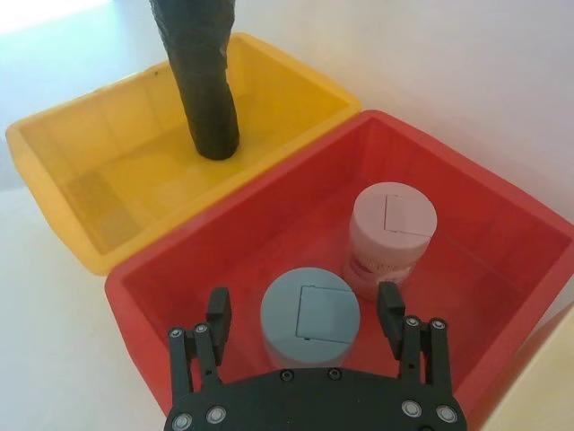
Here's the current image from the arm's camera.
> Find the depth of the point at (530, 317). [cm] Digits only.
20.4
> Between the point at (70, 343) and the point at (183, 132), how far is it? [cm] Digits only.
23.8
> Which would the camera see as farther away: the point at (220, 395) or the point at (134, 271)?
point at (134, 271)
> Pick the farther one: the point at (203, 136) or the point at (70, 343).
point at (203, 136)
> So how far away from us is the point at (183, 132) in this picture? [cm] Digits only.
40.0
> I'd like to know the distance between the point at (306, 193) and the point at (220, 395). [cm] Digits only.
22.2
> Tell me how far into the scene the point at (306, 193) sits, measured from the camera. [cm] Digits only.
31.2
